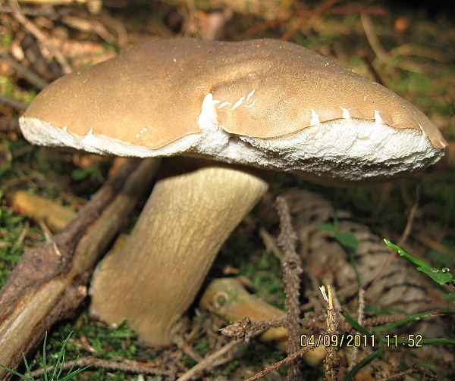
(1) what depth is the bolete mushroom seen at x=218, y=129 at
In m, please.
Solution: 0.173
